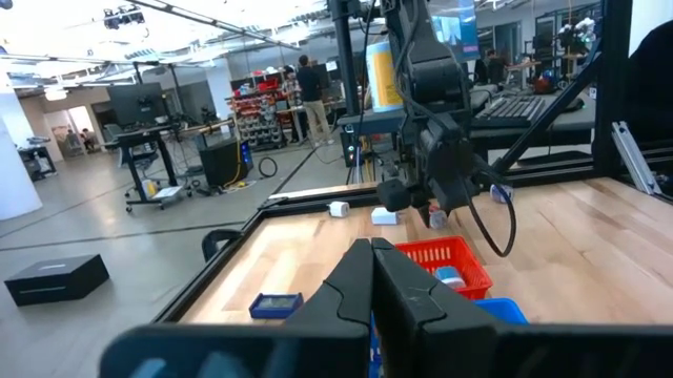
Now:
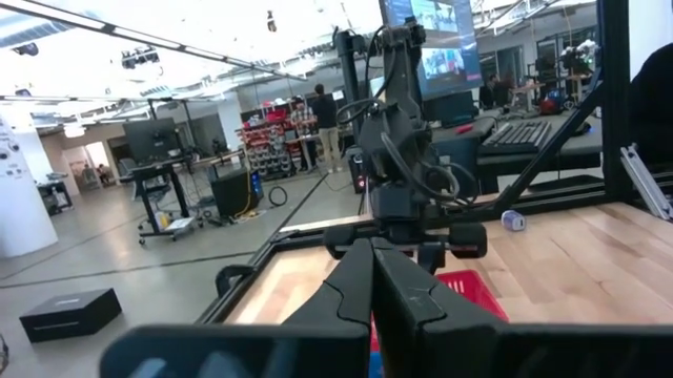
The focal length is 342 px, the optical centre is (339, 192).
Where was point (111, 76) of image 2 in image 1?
[93, 36]
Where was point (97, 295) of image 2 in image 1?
[83, 261]
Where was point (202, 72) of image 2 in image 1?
[190, 36]
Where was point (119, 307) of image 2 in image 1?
[106, 273]
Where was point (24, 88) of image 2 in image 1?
[0, 45]
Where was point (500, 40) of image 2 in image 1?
[498, 14]
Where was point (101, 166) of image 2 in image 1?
[85, 131]
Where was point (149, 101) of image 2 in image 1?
[135, 64]
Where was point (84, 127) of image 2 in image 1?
[66, 90]
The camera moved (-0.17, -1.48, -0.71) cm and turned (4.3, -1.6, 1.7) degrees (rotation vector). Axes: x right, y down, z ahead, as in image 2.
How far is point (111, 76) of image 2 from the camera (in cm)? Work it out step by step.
Match in image 1: (93, 36)
Lens distortion: small
With the camera's turn undone = (93, 36) rotated by (-4.3, 1.6, -1.7) degrees = (110, 75)
Disparity in x = 110 - 111 = -1 px, too small to triangulate
Estimated depth ≈ 480.5 cm
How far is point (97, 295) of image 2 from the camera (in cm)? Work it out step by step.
Match in image 1: (83, 261)
Lens distortion: small
With the camera's turn undone = (83, 261) rotated by (-4.3, 1.6, -1.7) degrees = (96, 294)
Disparity in x = 96 - 97 = -1 px, too small to triangulate
Estimated depth ≈ 246.4 cm
